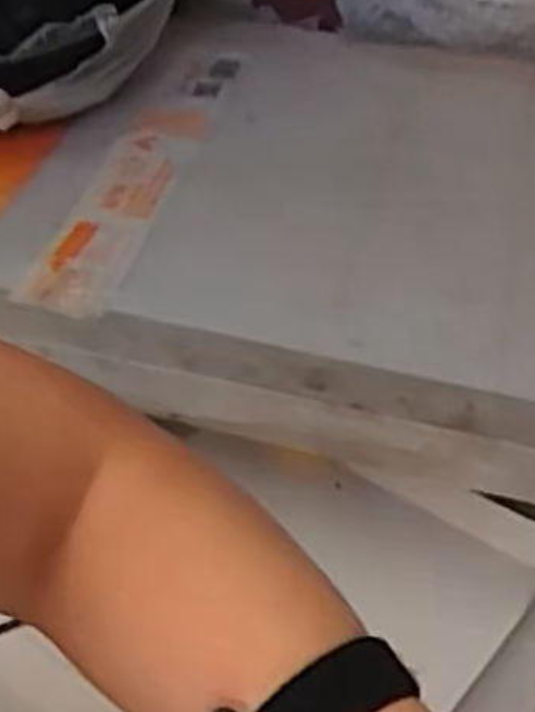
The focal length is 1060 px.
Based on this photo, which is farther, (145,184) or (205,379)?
(145,184)

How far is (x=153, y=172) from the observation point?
79.7 cm

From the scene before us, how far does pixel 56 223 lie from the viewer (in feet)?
2.520

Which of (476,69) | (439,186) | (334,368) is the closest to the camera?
(334,368)

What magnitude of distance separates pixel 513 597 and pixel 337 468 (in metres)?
0.152

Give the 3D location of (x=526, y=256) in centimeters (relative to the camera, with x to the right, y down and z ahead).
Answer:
(18.1, -7.0, 75.1)

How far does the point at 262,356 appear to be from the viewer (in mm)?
657

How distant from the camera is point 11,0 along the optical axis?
79.6 centimetres

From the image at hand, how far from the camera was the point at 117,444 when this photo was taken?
34.8cm

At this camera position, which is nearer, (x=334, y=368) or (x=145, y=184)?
(x=334, y=368)

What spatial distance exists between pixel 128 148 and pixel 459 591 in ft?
1.357

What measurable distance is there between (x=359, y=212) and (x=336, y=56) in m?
0.215

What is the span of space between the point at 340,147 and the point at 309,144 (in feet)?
0.082

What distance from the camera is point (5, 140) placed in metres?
0.841

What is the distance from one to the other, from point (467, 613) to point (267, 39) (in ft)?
1.686

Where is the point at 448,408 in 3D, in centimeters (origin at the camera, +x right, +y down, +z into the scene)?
(10.5, 3.0, 63.2)

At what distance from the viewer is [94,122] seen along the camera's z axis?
865mm

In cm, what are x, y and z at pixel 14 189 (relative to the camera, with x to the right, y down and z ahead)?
(-19.4, -12.8, 80.2)

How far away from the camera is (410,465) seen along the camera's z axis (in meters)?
0.636

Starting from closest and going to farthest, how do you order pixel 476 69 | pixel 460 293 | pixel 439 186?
pixel 460 293 < pixel 439 186 < pixel 476 69

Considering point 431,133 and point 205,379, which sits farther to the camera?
point 431,133

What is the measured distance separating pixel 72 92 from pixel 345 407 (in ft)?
1.115

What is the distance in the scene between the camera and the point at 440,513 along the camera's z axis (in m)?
0.794
